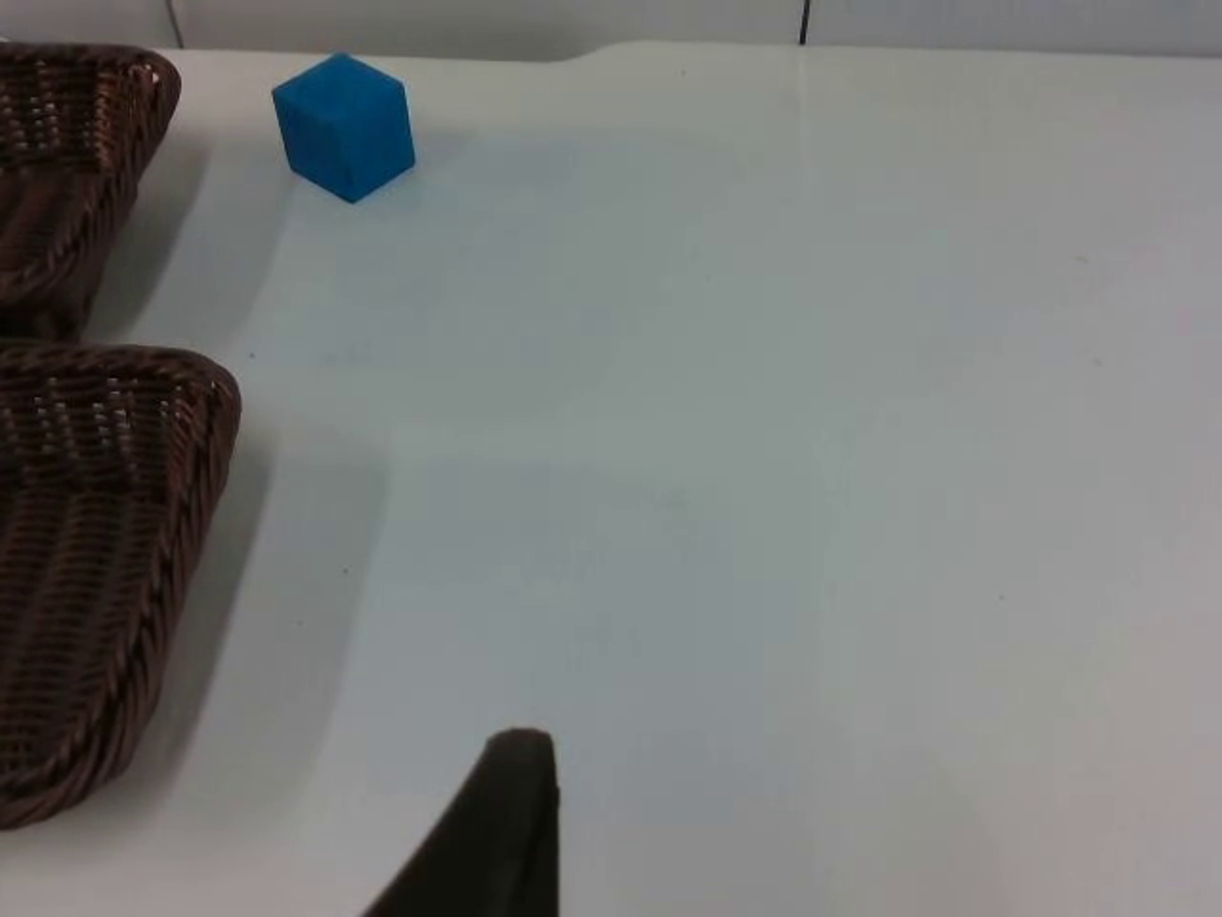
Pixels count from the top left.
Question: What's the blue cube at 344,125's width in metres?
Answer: 0.074

